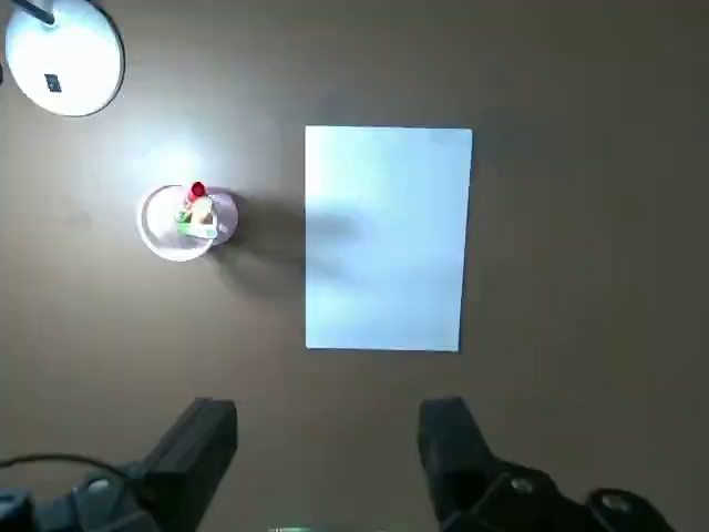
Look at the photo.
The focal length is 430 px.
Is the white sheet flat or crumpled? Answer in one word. Flat
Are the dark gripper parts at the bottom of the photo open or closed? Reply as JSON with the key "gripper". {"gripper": "open"}
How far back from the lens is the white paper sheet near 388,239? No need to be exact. About 57 cm
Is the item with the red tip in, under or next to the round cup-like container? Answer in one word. In
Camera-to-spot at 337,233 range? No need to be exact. About 57 cm
